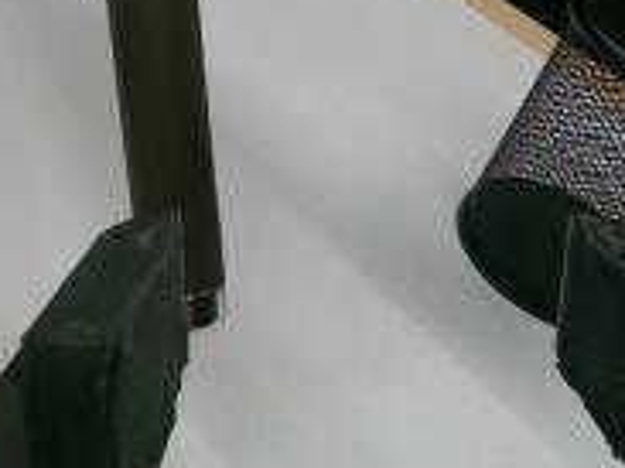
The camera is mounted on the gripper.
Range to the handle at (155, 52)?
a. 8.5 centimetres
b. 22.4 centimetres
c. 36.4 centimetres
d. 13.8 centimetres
d. 13.8 centimetres
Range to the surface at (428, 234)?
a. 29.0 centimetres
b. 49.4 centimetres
a. 29.0 centimetres
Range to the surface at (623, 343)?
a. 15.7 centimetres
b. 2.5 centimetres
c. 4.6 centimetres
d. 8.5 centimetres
d. 8.5 centimetres
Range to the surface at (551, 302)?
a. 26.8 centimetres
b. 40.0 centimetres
a. 26.8 centimetres
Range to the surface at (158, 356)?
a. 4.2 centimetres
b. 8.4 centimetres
b. 8.4 centimetres
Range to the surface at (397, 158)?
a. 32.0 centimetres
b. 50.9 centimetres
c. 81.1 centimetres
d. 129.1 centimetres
a. 32.0 centimetres
